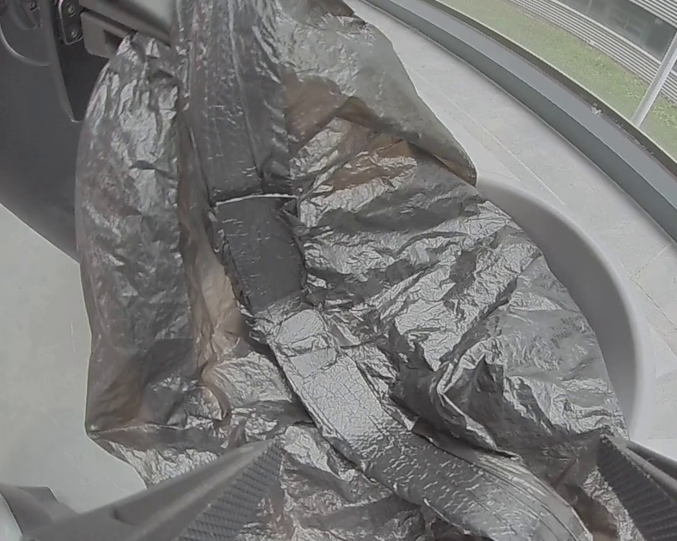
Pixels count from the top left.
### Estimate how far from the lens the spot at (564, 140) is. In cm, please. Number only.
47.1

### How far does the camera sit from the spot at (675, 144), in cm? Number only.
33.5

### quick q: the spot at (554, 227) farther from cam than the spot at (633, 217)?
Nope

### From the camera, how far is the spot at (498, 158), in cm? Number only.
48.2

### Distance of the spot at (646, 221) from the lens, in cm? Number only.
36.9

